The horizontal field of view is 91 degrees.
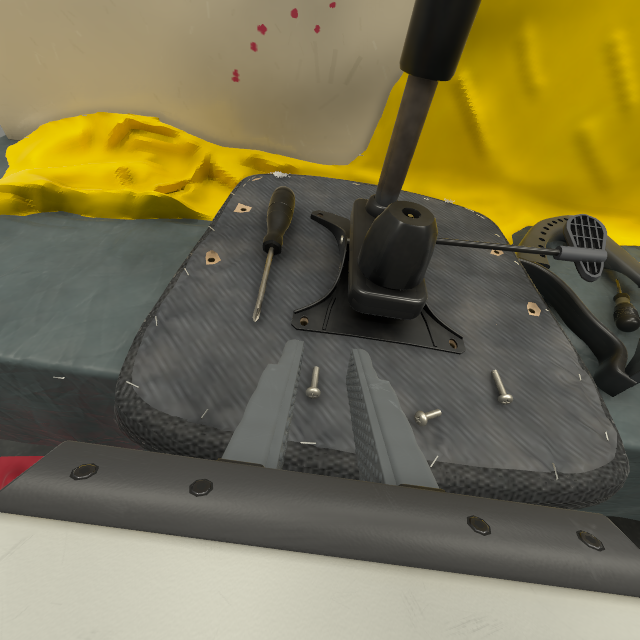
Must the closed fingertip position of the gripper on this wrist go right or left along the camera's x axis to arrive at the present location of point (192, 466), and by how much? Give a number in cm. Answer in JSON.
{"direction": "left", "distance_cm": 3.2}

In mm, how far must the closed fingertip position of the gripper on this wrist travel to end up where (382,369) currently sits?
100

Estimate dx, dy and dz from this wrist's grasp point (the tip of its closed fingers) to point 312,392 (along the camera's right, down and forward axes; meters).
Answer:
(-0.009, 0.031, 0.045)

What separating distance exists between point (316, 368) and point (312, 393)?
0.087 ft

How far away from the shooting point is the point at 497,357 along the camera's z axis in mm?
317

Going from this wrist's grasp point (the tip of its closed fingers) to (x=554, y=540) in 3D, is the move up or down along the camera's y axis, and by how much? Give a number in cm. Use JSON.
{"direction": "down", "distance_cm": 1.8}

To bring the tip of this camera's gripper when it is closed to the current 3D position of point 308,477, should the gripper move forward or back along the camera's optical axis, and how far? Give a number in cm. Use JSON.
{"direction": "back", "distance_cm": 13.4}

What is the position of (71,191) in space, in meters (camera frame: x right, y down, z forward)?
(-0.342, -0.177, 0.432)

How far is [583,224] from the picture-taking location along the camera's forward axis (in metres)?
0.381

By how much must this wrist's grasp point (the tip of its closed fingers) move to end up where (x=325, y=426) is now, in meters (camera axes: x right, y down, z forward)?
(0.001, 0.056, 0.040)

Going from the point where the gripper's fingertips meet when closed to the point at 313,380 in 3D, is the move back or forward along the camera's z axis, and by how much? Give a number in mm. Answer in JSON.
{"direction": "forward", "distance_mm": 56}

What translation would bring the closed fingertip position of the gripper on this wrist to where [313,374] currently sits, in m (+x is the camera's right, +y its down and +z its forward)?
(-0.009, 0.019, 0.062)

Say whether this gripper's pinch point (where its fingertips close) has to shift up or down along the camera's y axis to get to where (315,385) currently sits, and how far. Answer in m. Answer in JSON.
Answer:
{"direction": "down", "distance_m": 0.027}

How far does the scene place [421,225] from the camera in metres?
0.255

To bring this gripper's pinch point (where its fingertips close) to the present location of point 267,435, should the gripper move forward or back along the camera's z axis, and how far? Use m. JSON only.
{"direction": "back", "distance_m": 0.105}

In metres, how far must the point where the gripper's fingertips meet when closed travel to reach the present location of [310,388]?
0.055

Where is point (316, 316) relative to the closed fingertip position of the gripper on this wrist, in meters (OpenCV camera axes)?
(-0.007, -0.031, 0.109)

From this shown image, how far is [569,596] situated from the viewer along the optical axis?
0.176ft
